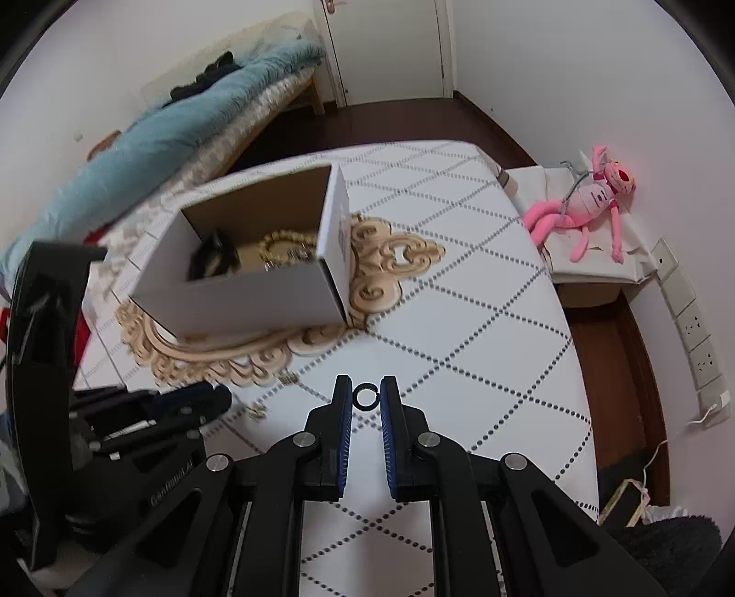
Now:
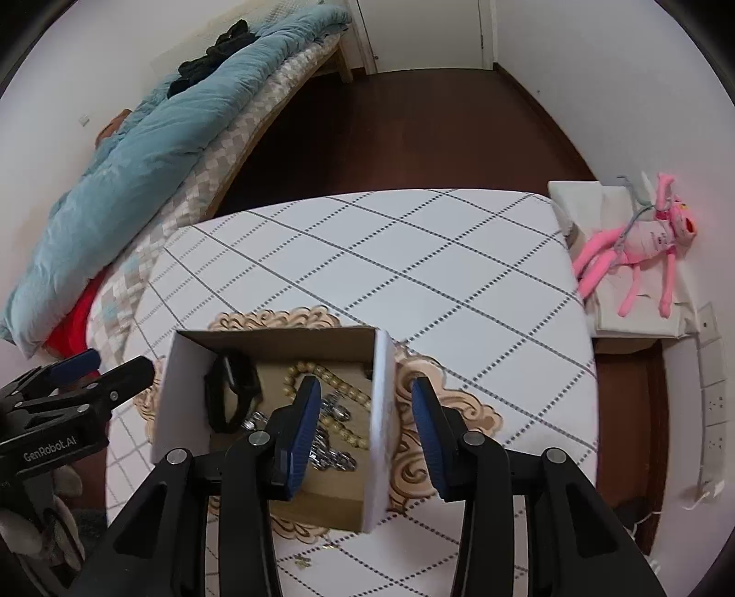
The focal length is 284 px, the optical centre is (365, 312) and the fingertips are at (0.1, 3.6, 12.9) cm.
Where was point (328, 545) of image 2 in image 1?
[288, 381]
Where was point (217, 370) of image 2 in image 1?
[203, 249]
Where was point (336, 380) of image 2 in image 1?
[303, 236]
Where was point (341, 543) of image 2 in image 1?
[301, 376]
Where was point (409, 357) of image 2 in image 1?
[363, 220]
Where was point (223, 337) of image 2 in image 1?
[213, 213]
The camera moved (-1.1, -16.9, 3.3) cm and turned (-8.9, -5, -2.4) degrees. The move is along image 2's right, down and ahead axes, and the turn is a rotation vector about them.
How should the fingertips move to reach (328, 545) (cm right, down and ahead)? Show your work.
In image 1: (288, 381)
Lens distortion: too large to triangulate
Depth ≈ 16.9 cm
Right of the camera ≈ -2.9 cm
Down from the camera ≈ 18.7 cm
Offset = (right, down, depth) - fingertips = (-2.9, 18.7, 16.9) - (0.1, 3.6, 12.9) = (-3.0, 15.1, 4.0) cm
If I closed now, would that point be between the fingertips? no
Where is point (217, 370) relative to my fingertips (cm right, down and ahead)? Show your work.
In image 1: (203, 249)
Lens distortion: too large to triangulate
Depth ≈ 23.7 cm
Right of the camera ≈ -13.9 cm
Down from the camera ≈ 5.5 cm
Offset = (right, down, depth) - fingertips = (-13.9, 5.5, 23.7) - (0.1, 3.6, 12.9) = (-14.0, 1.9, 10.8) cm
If I closed now, would that point be between the fingertips? no
